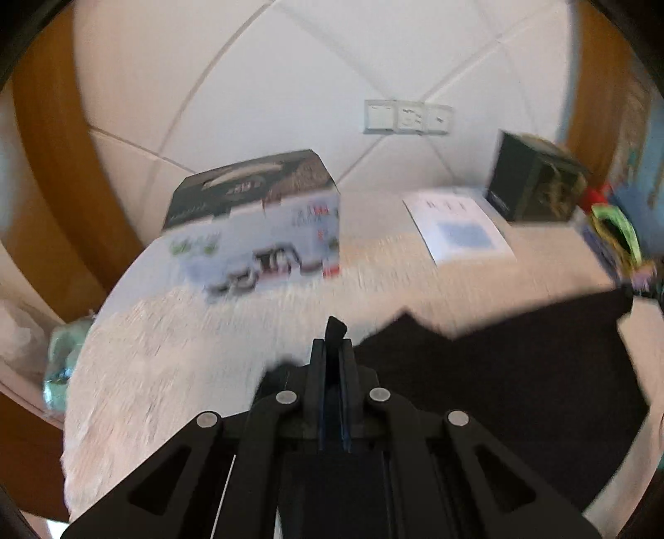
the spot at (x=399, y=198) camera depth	18.8in.
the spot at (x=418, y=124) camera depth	21.8in.
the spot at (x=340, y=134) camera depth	21.4in.
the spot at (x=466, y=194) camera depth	19.9in.
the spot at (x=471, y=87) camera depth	19.0in.
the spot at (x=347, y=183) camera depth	25.7in.
